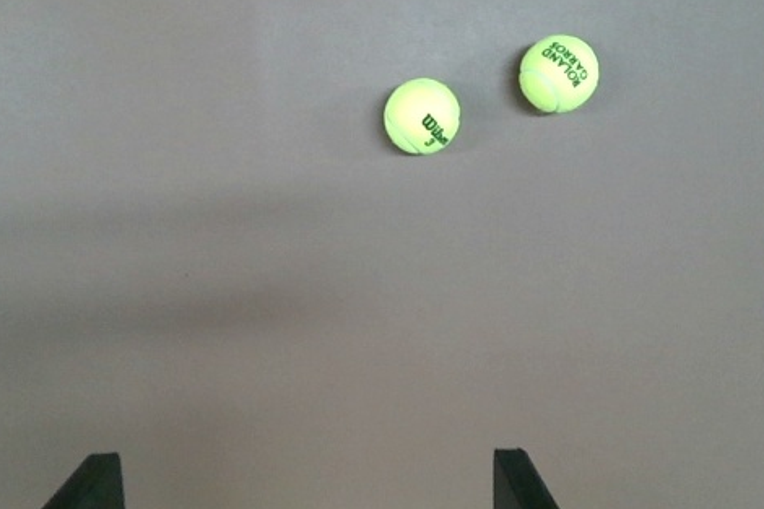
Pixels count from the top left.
Depth aside, aligning with the tennis ball at x=423, y=111 needs a move of 78 mm right and 119 mm up.
Relative to the camera, the tennis ball at x=423, y=111 sits at a depth of 547 mm.
